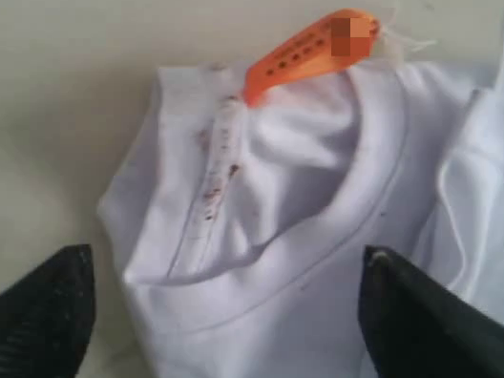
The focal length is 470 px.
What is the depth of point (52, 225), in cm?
17.3
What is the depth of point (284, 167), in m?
0.163
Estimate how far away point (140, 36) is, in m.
0.191
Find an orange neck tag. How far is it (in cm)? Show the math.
Location: (314, 52)
Edge pixels: (243, 88), (376, 21)
Apparent size = √((376 − 243)² + (88 − 21)²) = 149 px
True size ≈ 4.9 cm
Distance from the camera = focal length × true size / apparent size = 470 × 4.9 / 149 = 15.5 cm
